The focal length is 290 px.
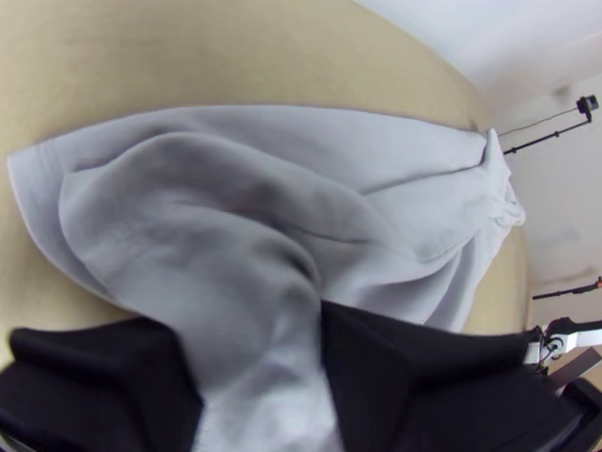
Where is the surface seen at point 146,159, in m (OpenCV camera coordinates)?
(-0.055, -0.025, 0.093)

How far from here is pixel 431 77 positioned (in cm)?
36.2

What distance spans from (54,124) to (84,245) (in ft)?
0.18

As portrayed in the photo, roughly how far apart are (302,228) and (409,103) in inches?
8.86

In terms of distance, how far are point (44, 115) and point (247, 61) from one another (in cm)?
11.3

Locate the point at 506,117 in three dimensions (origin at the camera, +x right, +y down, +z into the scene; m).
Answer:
(1.197, -0.613, 1.262)

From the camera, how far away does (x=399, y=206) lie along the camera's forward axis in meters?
0.19

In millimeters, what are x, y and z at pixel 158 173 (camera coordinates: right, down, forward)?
(-51, -19, 95)

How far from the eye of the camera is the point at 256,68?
0.15 metres

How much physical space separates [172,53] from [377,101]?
0.556 ft

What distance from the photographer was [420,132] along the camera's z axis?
24.8 centimetres

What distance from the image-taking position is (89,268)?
0.08 m

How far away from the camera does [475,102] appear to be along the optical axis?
0.58m

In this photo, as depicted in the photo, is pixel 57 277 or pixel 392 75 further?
pixel 392 75

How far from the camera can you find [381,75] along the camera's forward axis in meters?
0.25

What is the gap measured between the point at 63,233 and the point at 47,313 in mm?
30

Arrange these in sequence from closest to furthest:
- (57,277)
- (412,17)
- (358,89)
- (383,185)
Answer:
(57,277), (383,185), (358,89), (412,17)

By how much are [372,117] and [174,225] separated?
0.17 metres

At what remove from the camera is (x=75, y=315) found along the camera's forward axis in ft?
0.24

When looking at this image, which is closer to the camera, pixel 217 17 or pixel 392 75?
pixel 217 17

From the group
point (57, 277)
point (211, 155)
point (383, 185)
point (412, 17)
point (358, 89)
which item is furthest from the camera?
point (412, 17)

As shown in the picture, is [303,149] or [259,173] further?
[303,149]

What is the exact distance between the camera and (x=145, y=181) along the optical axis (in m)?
0.09
